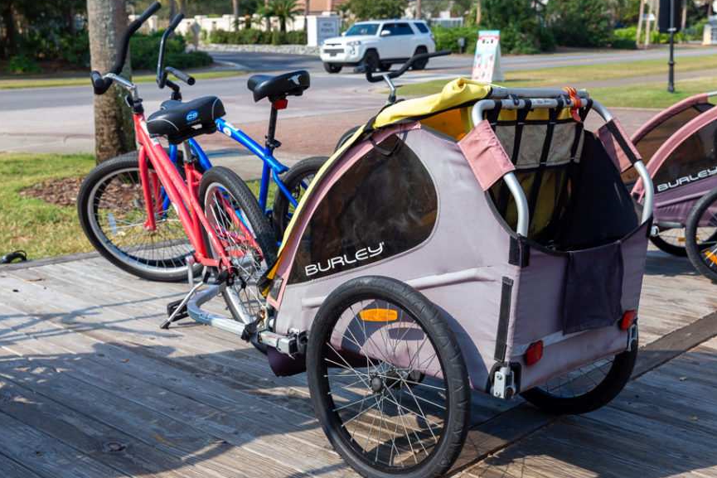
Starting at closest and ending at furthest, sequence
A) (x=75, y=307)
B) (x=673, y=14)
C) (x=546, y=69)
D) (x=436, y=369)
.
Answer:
(x=436, y=369), (x=75, y=307), (x=673, y=14), (x=546, y=69)

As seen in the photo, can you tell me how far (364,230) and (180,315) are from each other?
1812 mm

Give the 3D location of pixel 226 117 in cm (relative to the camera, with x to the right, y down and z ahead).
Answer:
(-264, -244, 1683)

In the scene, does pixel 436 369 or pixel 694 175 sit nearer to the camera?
pixel 436 369

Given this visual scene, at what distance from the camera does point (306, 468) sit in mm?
3195

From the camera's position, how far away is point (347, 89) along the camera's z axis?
78.3 feet

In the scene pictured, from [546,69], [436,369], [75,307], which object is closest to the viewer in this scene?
[436,369]

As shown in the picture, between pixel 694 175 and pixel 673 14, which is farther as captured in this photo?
pixel 673 14

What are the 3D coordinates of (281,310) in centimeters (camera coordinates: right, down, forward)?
(-32, 30, 353)

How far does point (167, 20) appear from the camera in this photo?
177 feet

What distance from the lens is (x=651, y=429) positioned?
3528 mm

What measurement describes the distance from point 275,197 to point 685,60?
36626mm

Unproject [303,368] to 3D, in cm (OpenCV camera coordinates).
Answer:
(-24, 56, 364)

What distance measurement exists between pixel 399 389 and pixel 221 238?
154cm

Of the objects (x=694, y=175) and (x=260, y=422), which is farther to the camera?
(x=694, y=175)

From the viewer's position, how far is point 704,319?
486cm

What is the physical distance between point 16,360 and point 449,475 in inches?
92.6

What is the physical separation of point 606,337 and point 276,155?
815 centimetres

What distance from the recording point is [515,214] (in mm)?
3210

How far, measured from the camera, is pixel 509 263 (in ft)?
8.94

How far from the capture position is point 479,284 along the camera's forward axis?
2.83 meters

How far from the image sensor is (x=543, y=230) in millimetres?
3338

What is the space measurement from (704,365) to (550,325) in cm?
171
